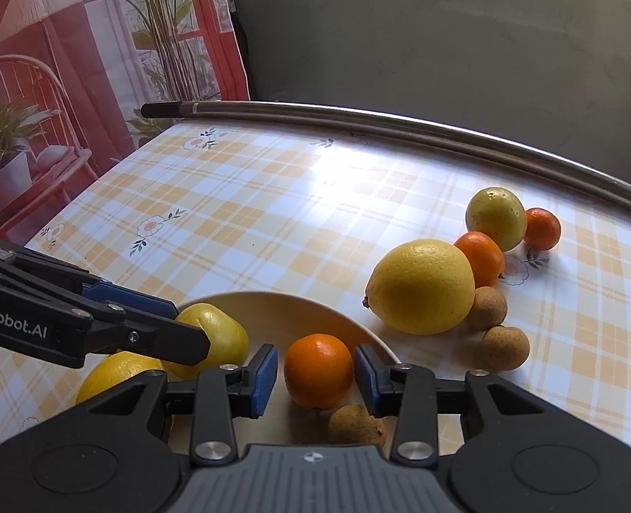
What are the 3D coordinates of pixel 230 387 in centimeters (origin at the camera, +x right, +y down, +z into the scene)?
(-2.5, 3.8, 9.4)

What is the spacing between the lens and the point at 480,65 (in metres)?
1.02

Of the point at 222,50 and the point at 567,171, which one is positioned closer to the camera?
the point at 567,171

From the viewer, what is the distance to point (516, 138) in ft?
3.72

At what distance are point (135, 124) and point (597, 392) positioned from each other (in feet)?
3.15

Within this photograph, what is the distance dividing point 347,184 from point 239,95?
0.77 meters

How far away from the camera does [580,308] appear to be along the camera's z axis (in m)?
0.19

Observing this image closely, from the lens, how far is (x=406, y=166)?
33.1cm

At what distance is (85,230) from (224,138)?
215 millimetres

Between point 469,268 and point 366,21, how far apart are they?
1340 mm

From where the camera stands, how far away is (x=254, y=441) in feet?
0.54

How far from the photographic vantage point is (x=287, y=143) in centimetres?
39.5

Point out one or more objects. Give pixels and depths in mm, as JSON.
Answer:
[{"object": "bowl", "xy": [274, 321], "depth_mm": 202}, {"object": "tangerine", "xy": [318, 371], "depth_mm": 131}]

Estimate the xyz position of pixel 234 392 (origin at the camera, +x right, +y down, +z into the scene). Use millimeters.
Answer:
(-23, 38, 91)

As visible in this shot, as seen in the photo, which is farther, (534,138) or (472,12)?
(534,138)

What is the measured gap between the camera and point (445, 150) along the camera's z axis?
0.35m

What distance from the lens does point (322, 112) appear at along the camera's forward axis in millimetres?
399

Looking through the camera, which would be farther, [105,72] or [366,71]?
[366,71]
